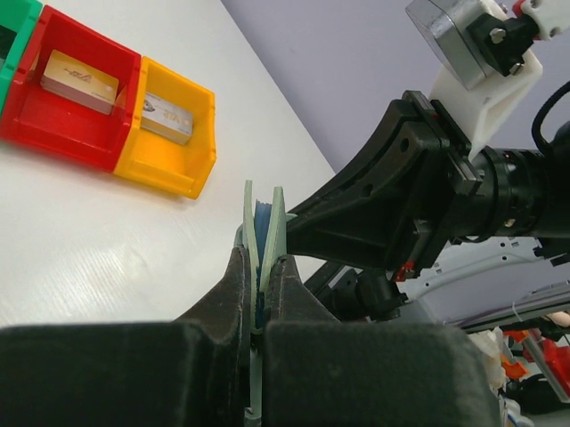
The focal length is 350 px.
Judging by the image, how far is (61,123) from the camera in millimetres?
454

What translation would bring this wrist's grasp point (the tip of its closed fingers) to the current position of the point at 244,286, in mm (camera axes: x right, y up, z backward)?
(-6, -1, 47)

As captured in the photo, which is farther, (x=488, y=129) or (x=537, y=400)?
(x=537, y=400)

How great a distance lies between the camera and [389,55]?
0.73m

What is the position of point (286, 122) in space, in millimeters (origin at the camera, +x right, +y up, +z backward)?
(-2, 227, -829)

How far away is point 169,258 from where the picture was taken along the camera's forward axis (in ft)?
1.56

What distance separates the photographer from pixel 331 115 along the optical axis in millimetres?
852

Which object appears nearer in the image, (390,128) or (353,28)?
(390,128)

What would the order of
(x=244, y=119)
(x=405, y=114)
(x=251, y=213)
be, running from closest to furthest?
(x=251, y=213), (x=405, y=114), (x=244, y=119)

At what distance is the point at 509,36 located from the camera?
0.463 feet

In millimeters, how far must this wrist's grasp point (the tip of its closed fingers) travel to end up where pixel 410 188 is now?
87

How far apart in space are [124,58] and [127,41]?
5.92 inches

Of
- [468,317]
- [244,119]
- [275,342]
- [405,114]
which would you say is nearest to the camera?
[275,342]

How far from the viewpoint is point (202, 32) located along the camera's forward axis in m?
0.77

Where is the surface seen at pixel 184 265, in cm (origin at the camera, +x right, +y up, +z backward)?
(-14.3, -6.6, -48.5)

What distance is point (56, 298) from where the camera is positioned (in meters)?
0.37

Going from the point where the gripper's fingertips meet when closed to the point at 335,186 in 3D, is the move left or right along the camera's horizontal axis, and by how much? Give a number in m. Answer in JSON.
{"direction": "right", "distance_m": 0.037}

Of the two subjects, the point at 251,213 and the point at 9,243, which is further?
the point at 9,243

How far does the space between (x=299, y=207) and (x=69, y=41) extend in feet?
1.44

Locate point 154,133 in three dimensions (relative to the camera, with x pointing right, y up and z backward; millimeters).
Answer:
(-209, 133, -548)

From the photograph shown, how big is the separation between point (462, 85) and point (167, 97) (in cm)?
49.1

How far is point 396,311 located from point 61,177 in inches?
20.36

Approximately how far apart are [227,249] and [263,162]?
22.8 centimetres

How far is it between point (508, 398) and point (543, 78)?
2.81m

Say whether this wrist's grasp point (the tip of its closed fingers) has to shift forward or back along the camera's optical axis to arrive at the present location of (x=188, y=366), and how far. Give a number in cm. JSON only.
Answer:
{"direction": "back", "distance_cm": 11.2}

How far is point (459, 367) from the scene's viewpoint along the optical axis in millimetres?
31

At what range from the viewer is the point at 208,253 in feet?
1.71
